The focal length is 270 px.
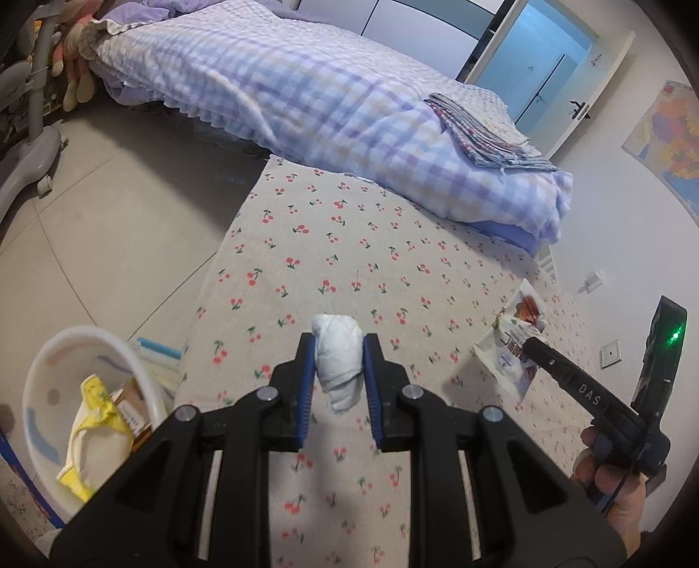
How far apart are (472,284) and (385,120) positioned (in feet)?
0.92

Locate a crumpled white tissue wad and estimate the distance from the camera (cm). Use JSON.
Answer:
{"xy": [337, 362], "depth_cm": 11.4}

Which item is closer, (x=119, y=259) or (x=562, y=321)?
(x=562, y=321)

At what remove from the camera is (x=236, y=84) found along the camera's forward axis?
399 mm

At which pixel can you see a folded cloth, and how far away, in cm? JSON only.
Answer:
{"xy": [481, 127], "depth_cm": 36.0}

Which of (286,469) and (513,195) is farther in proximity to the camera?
(513,195)

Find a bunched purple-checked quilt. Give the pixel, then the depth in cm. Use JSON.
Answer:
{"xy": [306, 100], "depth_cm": 39.0}

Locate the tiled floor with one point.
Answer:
[109, 227]

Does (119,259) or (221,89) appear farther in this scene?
(119,259)

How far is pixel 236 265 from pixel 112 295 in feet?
1.45

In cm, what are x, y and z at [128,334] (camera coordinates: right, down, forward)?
(-42.6, 11.9, 41.2)

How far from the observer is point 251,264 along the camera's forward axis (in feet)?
0.81

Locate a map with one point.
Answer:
(668, 135)

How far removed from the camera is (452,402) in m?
0.23

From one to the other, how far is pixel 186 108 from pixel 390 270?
0.62 meters

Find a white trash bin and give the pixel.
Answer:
(39, 380)

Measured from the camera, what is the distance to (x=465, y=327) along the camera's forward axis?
288 mm

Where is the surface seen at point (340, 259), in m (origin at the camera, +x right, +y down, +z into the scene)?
(0.001, -0.016, 0.277)

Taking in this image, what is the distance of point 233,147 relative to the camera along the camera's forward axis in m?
0.77

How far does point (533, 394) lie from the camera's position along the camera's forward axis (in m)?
0.27

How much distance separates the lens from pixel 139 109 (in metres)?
0.73

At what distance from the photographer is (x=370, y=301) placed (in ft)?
0.86

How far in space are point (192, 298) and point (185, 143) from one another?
23.49 inches
